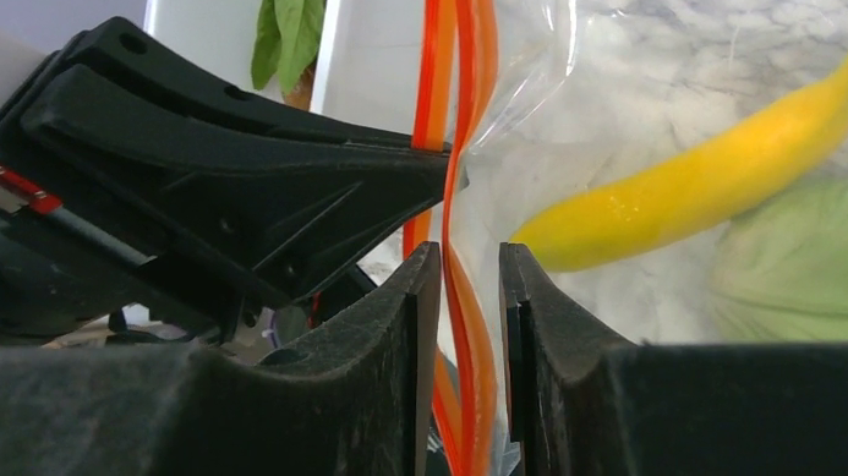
- fingertips to the pale green cabbage seen at column 840, row 268 along approach axis: 2.1 centimetres
- the yellow banana seen at column 638, row 213 lateral side vs the fingertips: right
- sideways move to the pale green cabbage seen at column 840, row 268: 13.9 centimetres right
- the yellow banana seen at column 638, row 213 depth along approach from the jaw tips: 5.2 centimetres
